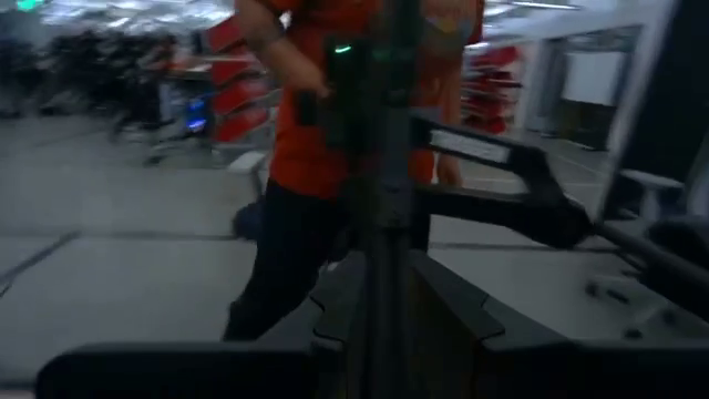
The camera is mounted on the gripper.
the surface at (604, 351) camera depth - 36 mm
distance to the surface at (124, 287) minus distance to the surface at (478, 382) - 1723 mm
direct distance the surface at (475, 318)–the surface at (478, 382) - 11 mm
the surface at (124, 287) ↔ the surface at (604, 351) distance - 2153 mm
measured depth of the surface at (146, 238) - 2240 mm
camera distance the surface at (139, 200) minus the surface at (475, 356) - 2701 mm
viewer distance to the surface at (475, 318) - 65 mm
